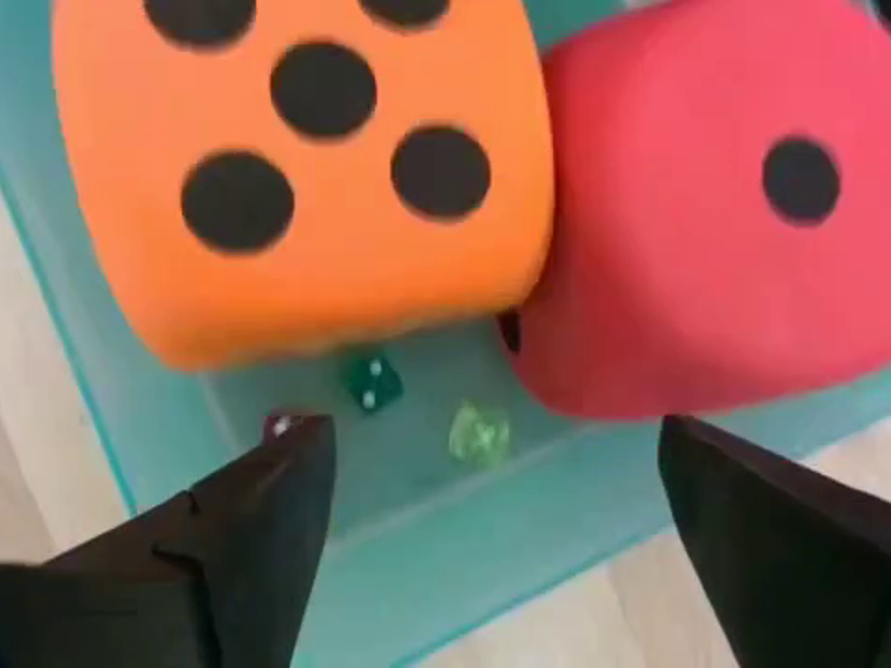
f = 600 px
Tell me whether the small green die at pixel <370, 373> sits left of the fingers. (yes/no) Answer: yes
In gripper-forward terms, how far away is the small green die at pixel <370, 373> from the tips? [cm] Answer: About 6cm.
